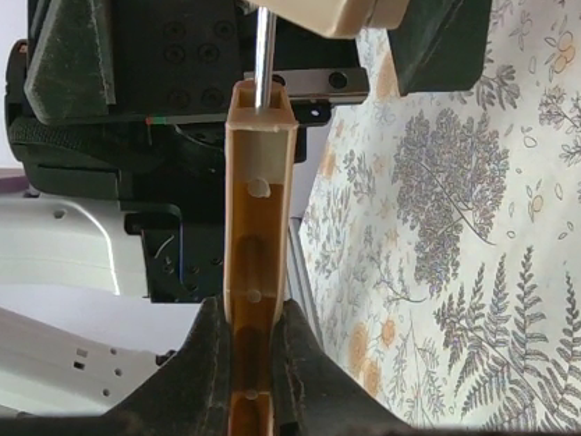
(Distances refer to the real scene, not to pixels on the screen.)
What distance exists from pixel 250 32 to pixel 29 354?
0.304 metres

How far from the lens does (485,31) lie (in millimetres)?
156

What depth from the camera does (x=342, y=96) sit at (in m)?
0.191

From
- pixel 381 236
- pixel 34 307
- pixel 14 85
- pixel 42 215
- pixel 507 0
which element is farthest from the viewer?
pixel 34 307

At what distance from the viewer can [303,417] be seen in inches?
2.99

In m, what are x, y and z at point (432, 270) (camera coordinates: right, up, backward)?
(0.083, -0.031, -0.358)

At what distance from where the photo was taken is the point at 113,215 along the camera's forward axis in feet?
0.950

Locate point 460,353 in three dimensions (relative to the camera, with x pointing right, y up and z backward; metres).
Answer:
(0.087, -0.069, -0.312)

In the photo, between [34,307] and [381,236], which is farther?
[34,307]

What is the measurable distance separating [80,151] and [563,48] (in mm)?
216

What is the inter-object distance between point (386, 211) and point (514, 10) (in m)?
0.167

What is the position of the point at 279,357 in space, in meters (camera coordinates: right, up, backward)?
(-0.002, -0.024, -0.102)

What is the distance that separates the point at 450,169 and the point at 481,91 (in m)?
0.047

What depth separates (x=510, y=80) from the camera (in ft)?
1.021

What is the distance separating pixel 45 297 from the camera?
757mm

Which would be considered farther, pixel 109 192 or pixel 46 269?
pixel 46 269

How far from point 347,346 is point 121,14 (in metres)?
0.353

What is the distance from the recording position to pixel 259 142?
106 millimetres

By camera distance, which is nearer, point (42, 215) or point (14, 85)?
point (14, 85)

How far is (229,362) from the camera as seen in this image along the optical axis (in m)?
0.102

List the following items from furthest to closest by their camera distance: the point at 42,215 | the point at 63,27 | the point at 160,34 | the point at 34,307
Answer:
1. the point at 34,307
2. the point at 42,215
3. the point at 160,34
4. the point at 63,27

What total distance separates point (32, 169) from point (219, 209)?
0.088m

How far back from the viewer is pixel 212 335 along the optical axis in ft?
0.369
